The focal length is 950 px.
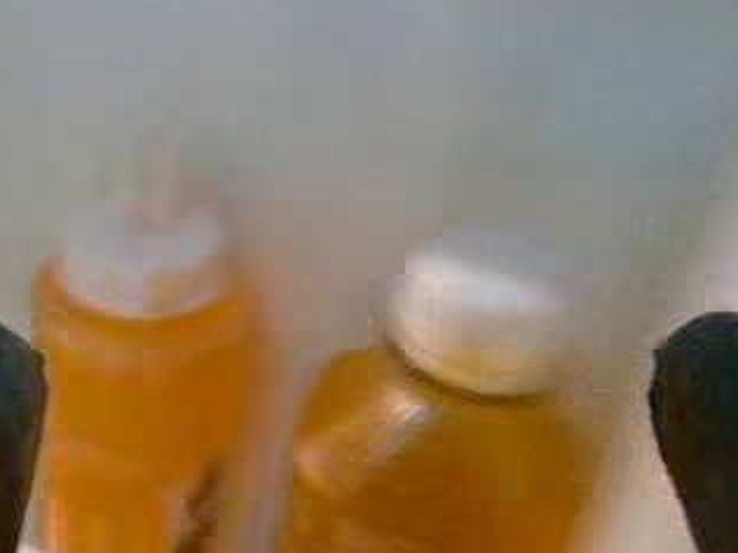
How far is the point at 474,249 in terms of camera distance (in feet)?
0.62

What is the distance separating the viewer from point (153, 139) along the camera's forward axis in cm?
22.4

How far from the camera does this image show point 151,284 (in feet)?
0.74

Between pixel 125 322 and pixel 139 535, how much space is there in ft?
0.24

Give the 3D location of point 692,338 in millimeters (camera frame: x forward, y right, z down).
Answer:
(96, 32, 6)

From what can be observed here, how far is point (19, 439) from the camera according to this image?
0.274 feet

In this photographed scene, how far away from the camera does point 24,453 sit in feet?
0.28

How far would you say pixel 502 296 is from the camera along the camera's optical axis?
18.0 cm

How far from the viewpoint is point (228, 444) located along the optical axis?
25.4 cm

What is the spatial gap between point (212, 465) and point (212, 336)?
0.148 ft

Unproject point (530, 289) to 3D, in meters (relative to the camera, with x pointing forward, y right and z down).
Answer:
(0.180, 0.030, 0.003)

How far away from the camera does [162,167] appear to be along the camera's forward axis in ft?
0.74
